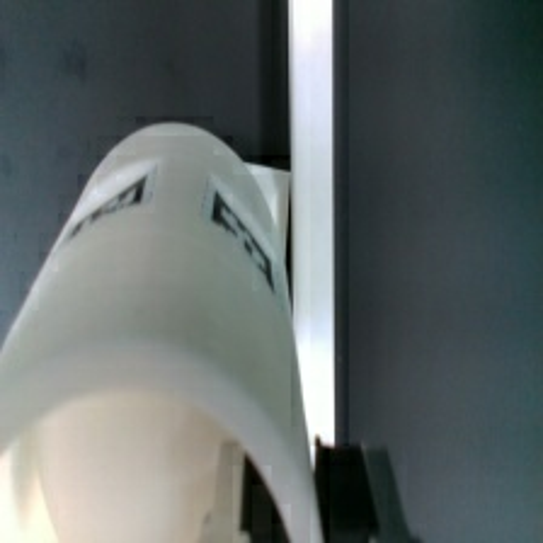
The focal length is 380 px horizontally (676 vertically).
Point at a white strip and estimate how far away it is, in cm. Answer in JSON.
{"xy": [311, 30], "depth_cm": 19.5}
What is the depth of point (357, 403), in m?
0.243
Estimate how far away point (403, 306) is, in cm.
24.0
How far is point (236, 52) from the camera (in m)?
0.225
